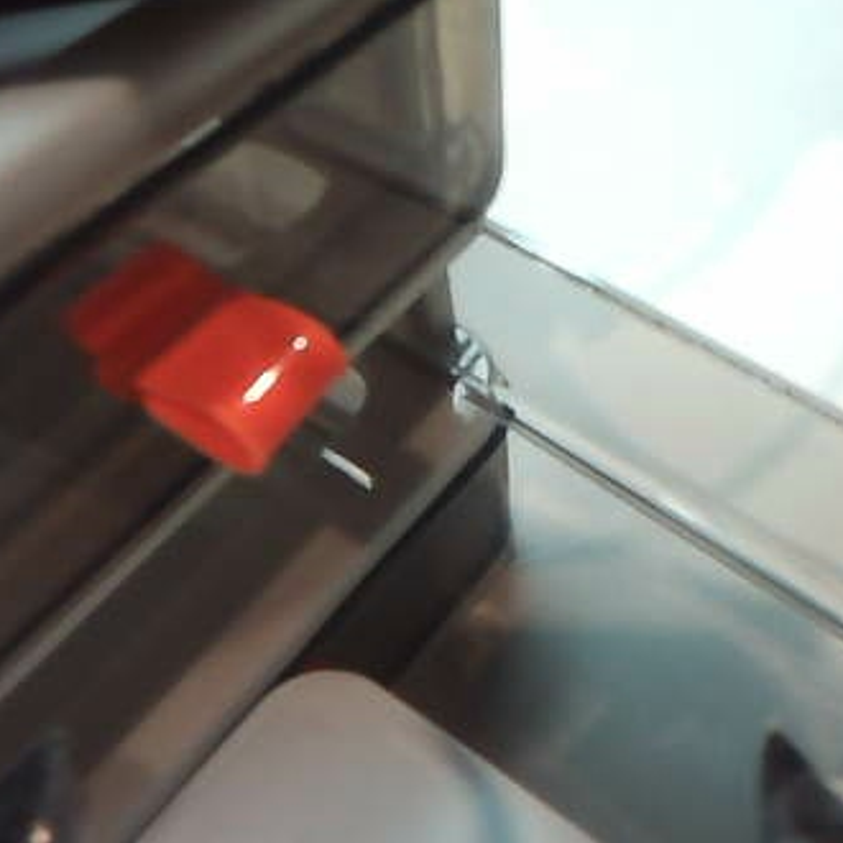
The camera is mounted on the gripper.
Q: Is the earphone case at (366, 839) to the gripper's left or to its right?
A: Left.
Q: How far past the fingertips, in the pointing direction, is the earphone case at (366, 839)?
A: 1.0 inches.
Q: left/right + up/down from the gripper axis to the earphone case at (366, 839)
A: Left by 0.4 inches, down by 1.6 inches.
